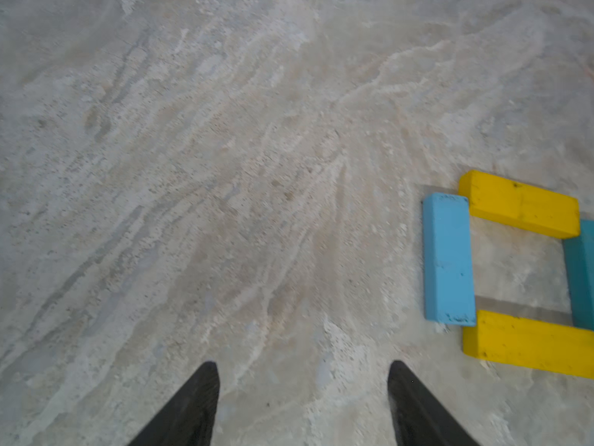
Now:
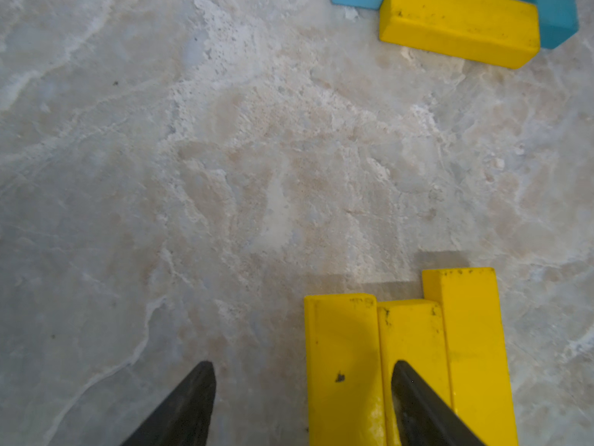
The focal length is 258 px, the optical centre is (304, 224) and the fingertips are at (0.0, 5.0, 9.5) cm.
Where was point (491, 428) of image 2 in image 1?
out of view
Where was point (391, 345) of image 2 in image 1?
out of view
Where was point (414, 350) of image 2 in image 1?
out of view
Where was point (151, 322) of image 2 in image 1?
out of view
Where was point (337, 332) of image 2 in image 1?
out of view
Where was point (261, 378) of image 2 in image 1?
out of view
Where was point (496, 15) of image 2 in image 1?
[563, 348]
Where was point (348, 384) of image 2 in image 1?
out of view
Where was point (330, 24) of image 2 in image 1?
[424, 339]
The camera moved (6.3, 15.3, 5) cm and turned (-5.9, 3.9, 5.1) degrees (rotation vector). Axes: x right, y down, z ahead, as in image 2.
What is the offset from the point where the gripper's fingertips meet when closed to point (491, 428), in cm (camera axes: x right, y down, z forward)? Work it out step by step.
Match in image 1: out of view, so can't triangulate
Depth ≈ 11.1 cm
Right of the camera ≈ 8.1 cm
Down from the camera ≈ 8.2 cm
From the fingertips = (right, down, depth) − fingertips = (8.1, 8.2, 11.1) − (0.0, 5.0, 9.5) = (8.1, 3.2, 1.6) cm
Would the fingertips close on that exact spot? no
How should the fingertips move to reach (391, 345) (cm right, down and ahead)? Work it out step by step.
Match in image 1: out of view, so can't triangulate
Depth ≈ 10.9 cm
Right of the camera ≈ 3.7 cm
Down from the camera ≈ 4.8 cm
From the fingertips = (right, down, depth) − fingertips = (3.7, 4.8, 10.9) − (0.0, 5.0, 9.5) = (3.7, -0.2, 1.4) cm
Would the fingertips close on that exact spot? maybe
